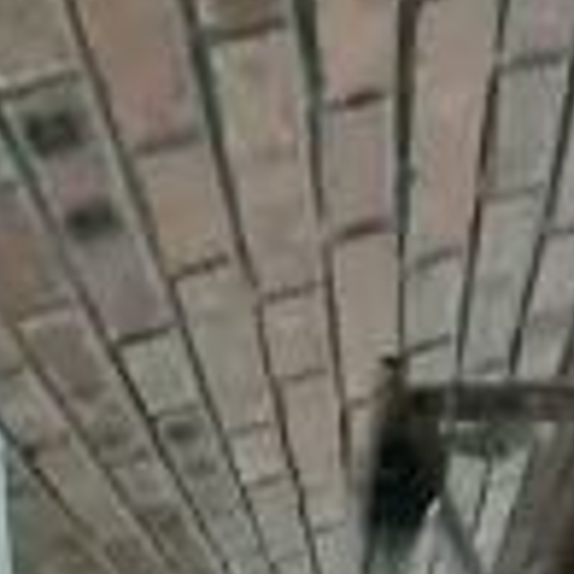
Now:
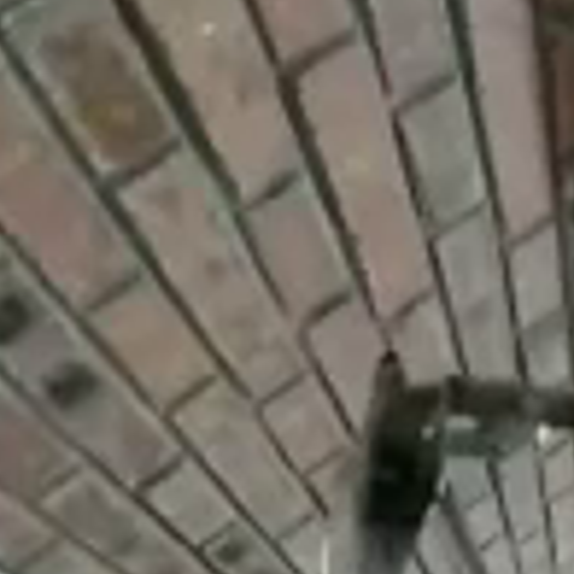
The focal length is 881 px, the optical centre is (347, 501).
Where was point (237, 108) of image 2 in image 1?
[353, 9]
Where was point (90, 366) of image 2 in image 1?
[118, 207]
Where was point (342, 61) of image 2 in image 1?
[469, 2]
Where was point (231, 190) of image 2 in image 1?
[316, 85]
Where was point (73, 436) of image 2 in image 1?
[75, 269]
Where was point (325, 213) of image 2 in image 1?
[394, 140]
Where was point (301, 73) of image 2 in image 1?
out of view
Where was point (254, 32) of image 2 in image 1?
out of view
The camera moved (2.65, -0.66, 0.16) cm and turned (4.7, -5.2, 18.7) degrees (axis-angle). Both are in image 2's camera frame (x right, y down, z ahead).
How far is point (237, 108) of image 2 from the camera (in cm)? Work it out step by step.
Same point in image 1: (353, 9)
Lens distortion: too large to triangulate
Depth by eye ≈ 49.0 cm
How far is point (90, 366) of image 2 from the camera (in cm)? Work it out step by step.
Same point in image 1: (118, 207)
Lens distortion: too large to triangulate
Depth by eye ≈ 57.8 cm
